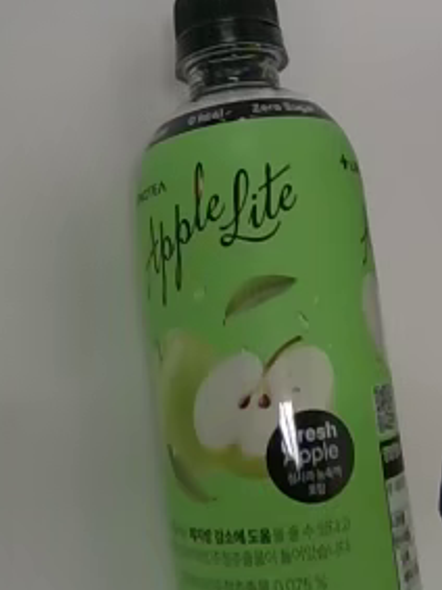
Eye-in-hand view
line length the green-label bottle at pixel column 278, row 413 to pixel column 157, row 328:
3.9 centimeters.
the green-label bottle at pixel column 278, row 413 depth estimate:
19.3 centimeters.
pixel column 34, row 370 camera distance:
23.0 centimeters.
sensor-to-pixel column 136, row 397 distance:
24.2 centimeters.
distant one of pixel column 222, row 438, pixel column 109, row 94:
Pixel column 109, row 94.
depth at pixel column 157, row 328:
21.1 centimeters.
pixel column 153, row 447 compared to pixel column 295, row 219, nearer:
Pixel column 295, row 219.
